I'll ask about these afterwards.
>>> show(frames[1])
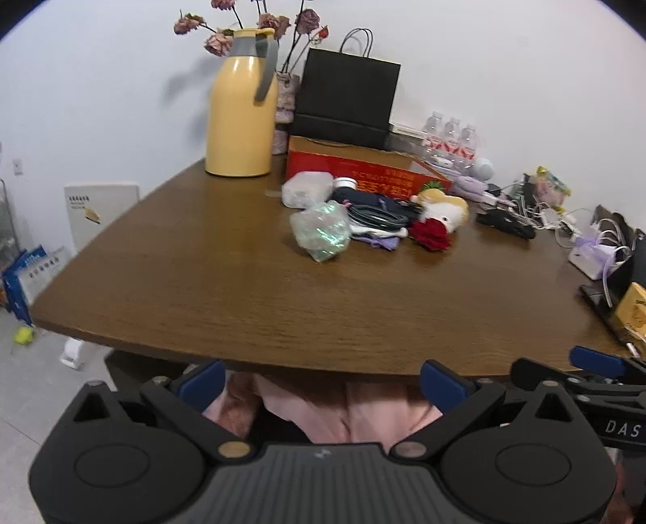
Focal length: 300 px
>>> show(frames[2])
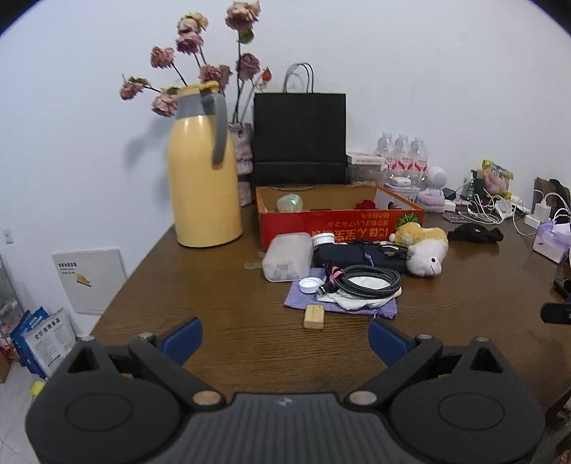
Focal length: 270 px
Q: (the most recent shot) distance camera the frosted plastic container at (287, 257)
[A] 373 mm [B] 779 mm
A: A
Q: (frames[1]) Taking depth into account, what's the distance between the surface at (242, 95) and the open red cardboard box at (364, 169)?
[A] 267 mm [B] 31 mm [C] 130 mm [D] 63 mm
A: A
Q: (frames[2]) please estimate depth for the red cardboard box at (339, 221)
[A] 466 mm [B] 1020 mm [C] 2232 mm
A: A
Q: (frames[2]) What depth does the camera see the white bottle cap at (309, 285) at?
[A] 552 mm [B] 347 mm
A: B
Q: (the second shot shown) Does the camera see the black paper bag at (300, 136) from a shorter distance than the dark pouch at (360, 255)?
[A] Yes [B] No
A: B
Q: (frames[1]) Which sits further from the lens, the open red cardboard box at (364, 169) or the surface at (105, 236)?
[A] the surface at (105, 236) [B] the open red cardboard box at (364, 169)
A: B
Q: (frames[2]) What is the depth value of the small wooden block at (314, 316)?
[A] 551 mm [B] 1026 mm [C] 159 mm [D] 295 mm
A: D
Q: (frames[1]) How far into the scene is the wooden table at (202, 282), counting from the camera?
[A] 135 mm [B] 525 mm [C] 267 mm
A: C
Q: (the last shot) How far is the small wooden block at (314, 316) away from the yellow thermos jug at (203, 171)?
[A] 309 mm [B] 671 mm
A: A
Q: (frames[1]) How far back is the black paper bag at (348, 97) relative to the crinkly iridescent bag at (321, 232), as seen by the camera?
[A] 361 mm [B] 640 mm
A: A
